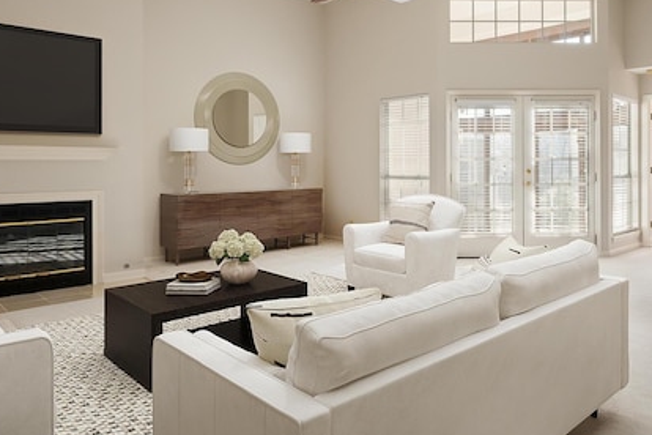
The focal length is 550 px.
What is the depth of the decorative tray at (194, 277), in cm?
336.5
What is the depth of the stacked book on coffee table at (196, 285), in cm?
323.9
